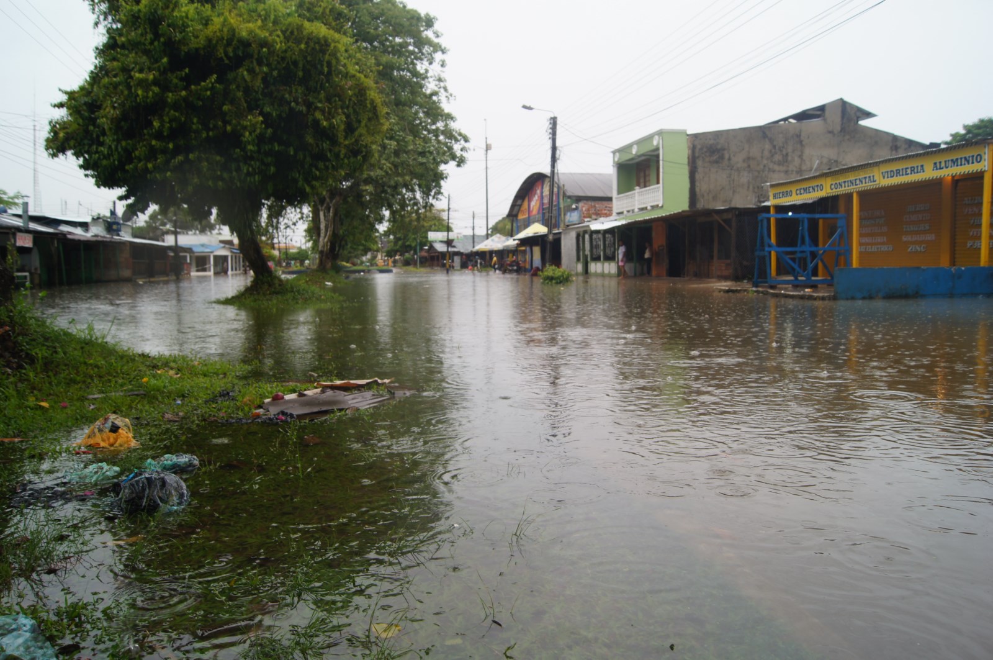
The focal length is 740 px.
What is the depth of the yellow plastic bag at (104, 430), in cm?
259.5
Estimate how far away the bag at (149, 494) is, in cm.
191.7
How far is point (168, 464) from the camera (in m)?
2.243
